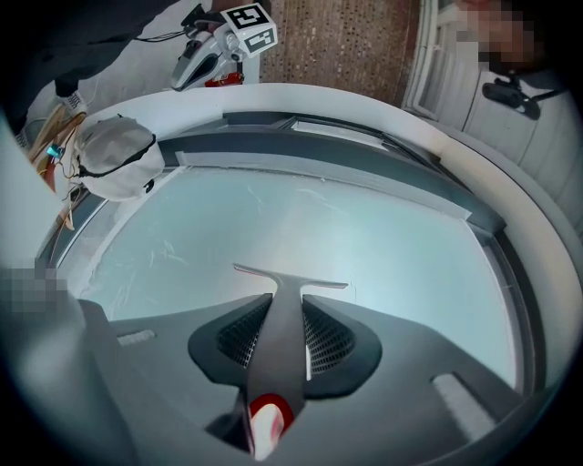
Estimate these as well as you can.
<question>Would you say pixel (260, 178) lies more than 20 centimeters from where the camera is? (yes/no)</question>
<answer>yes</answer>
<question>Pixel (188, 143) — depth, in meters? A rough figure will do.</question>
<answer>0.37 meters</answer>
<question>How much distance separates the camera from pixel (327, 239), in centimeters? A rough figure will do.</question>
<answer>26 centimeters</answer>
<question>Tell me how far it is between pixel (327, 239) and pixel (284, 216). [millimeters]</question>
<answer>101 millimeters</answer>
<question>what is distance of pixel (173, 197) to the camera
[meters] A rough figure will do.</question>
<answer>0.31 meters</answer>
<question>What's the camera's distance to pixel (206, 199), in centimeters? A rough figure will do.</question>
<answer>31 centimeters</answer>
